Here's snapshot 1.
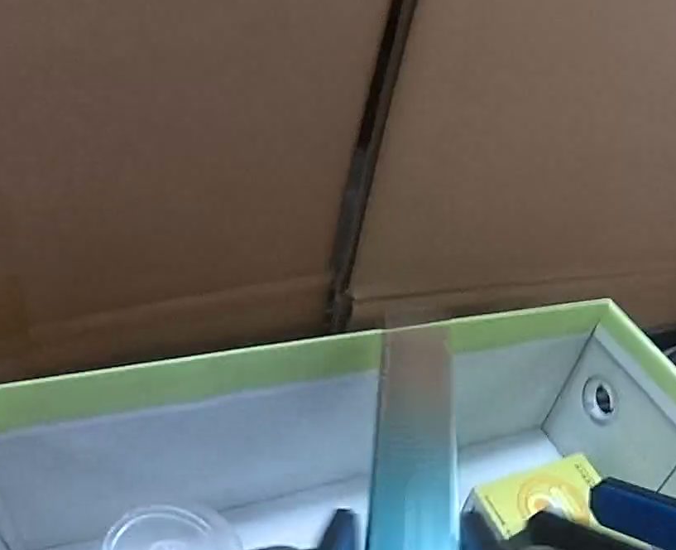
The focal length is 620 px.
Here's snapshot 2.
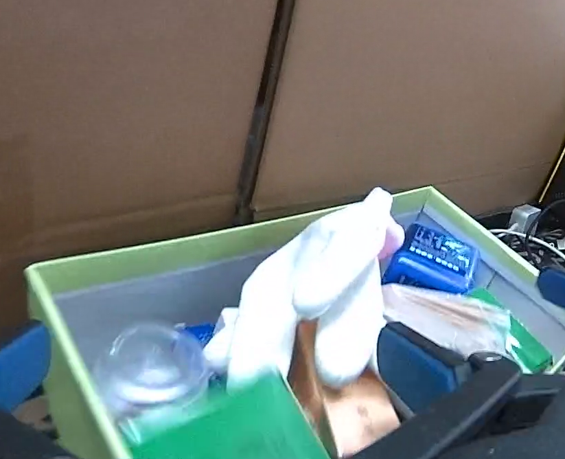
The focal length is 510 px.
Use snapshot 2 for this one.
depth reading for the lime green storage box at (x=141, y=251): 9.5 inches
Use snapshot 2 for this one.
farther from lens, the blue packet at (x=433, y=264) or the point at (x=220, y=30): the blue packet at (x=433, y=264)
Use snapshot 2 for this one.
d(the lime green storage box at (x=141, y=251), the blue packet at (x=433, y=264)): 6.4 inches
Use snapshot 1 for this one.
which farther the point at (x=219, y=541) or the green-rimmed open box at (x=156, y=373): the point at (x=219, y=541)
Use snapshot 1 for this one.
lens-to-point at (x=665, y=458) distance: 8.7 inches
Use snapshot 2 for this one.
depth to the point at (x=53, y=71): 7.9 inches
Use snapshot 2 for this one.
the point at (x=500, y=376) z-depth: 3.5 inches
